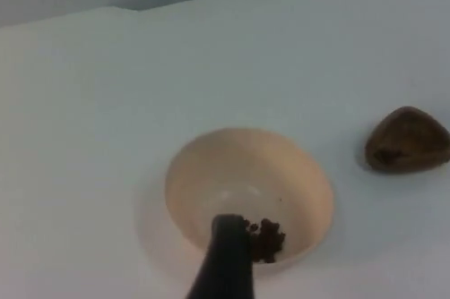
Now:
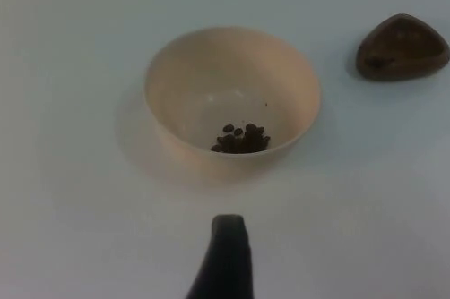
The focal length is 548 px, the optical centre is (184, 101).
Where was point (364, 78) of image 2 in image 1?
[374, 170]
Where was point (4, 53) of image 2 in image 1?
[26, 145]
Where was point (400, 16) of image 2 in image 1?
[406, 109]
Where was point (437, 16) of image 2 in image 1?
[442, 104]
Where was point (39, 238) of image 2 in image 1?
out of view
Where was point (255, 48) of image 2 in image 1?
[268, 147]
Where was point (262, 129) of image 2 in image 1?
[277, 225]
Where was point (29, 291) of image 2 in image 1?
out of view
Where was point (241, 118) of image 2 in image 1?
[256, 213]
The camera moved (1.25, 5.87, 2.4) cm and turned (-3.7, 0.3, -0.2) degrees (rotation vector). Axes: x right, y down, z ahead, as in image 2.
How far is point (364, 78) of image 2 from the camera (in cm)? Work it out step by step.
Match in image 1: (374, 170)
Lens distortion: small
With the camera's turn undone = (374, 170) rotated by (3.7, -0.3, 0.2) degrees = (369, 135)
Disparity in y = 135 - 78 = 57 px
Pixels from centre = 135 - 101 = 34 px
Depth = (focal length × move down - pixels from centre × move ahead) / disparity = (548 × 5.87 - 34 × 2.4) / 57 = (3216.76 - 81.6) / 57 = 3135.16 / 57 = 55.0 cm
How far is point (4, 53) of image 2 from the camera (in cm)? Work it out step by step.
Match in image 1: (26, 145)
Lens distortion: small
With the camera's turn undone = (26, 145) rotated by (3.7, -0.3, 0.2) degrees = (23, 109)
Disparity in y = 109 - 53 = 56 px
Pixels from centre = 109 - 101 = 8 px
Depth = (focal length × move down - pixels from centre × move ahead) / disparity = (548 × 5.87 - 8 × 2.4) / 56 = (3216.76 - 19.2) / 56 = 3197.56 / 56 = 57.1 cm
